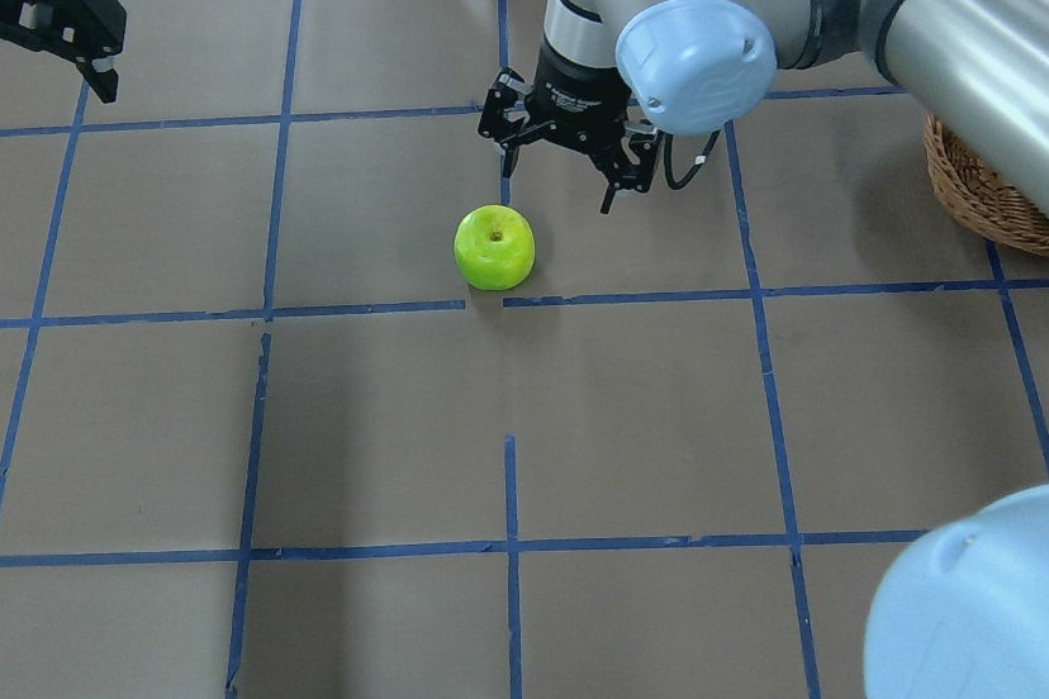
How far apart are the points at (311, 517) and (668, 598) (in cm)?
32.5
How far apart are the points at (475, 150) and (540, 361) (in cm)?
25.6
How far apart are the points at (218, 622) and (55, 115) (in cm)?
61.2
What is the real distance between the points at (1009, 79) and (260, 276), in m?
0.700
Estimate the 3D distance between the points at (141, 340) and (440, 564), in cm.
38.3
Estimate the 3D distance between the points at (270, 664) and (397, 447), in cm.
21.4
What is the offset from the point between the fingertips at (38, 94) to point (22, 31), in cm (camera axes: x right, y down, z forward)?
2.9, -1.4, -7.5
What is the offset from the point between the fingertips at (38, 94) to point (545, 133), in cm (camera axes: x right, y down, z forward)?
32.1, -1.0, 16.2
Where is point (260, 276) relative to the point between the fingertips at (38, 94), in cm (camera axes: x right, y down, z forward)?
4.1, 9.5, 36.9
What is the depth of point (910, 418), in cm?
81.5
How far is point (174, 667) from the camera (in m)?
0.760
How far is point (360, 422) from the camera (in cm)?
83.9
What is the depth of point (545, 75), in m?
0.643
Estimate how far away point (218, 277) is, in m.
0.912
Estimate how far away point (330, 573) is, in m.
0.786
